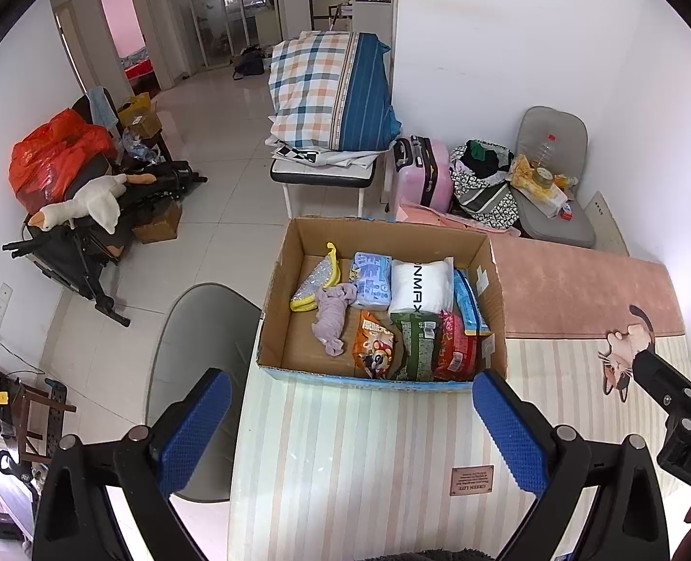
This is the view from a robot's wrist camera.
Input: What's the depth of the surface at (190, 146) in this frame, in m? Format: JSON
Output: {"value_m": 2.039}
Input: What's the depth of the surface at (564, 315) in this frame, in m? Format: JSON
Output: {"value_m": 0.484}
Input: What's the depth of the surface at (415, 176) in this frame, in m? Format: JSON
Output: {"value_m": 1.038}
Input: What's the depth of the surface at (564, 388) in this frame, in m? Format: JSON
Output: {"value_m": 0.411}
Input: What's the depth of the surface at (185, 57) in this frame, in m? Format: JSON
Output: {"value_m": 2.795}
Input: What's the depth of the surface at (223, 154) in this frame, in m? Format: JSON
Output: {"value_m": 1.914}
